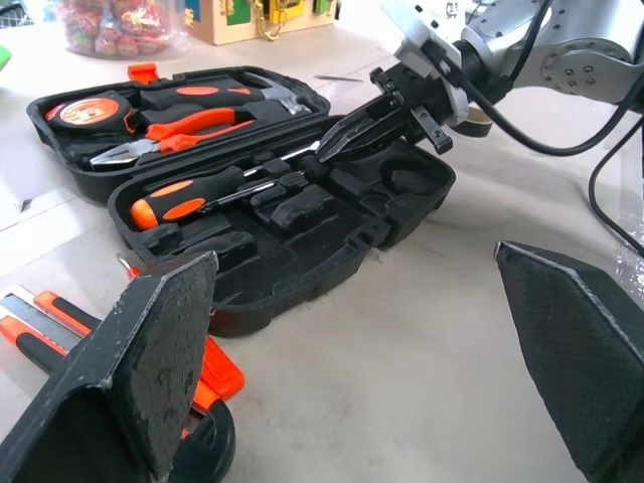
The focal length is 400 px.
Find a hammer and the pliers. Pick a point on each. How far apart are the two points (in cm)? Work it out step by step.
Hammer: pixel (224, 93), depth ≈ 33.4 cm
Pliers: pixel (175, 136), depth ≈ 27.8 cm
Offset across the image ≈ 5.6 cm
Depth offset = 33.4 − 27.8 = 5.6 cm
Distance = √(offset across the image² + depth offset²) = √(5.6² + 5.6²) = 7.9 cm
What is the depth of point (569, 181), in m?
0.364
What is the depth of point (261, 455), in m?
0.151
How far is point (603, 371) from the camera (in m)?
0.063
